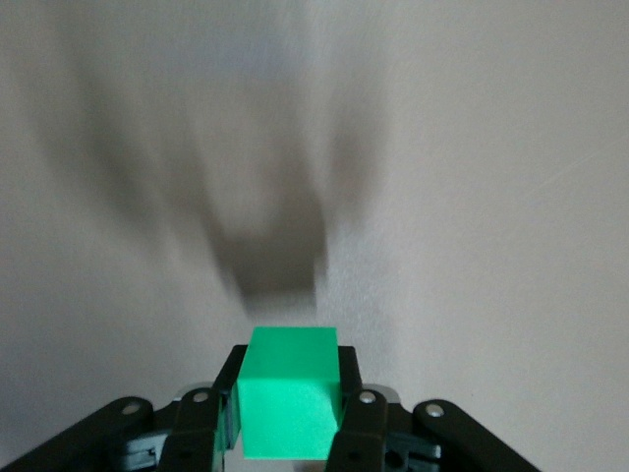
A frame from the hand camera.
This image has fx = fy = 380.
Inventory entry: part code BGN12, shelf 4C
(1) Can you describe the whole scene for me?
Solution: A black two-fingered gripper with visible screws comes in from the bottom edge and holds a bright green block. Behind it is a plain grey-white surface with a dark, blurry shadow falling across the upper left. Nothing else is sitting on the surface.
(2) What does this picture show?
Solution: A black robot gripper holding a bright green block in front of a plain, light grey surface.
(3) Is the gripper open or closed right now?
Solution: It's closed on an object, with the jaws pressed against its two sides.
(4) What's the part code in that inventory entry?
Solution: BGN12
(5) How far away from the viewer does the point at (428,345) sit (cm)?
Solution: Maybe 21.6 cm.
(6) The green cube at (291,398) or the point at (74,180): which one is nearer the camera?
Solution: Looks like the green cube at (291,398).
